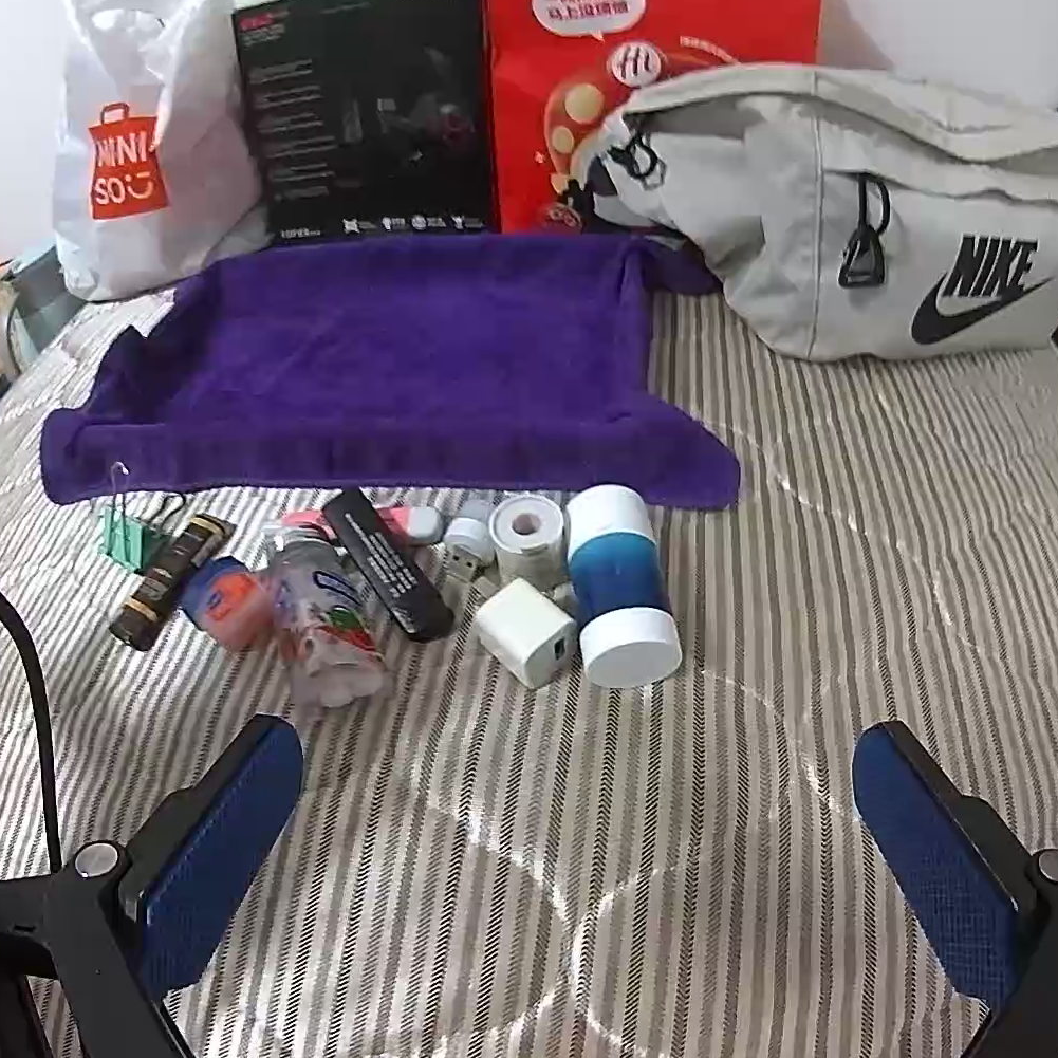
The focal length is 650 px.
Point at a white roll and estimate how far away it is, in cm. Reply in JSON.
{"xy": [526, 529], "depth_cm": 26.8}
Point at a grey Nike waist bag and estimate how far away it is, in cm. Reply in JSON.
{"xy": [861, 209], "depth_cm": 29.8}
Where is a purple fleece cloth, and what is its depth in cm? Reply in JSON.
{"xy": [480, 362], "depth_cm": 37.2}
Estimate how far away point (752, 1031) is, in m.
0.160
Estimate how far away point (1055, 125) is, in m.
0.300
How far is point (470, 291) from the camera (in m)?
0.426
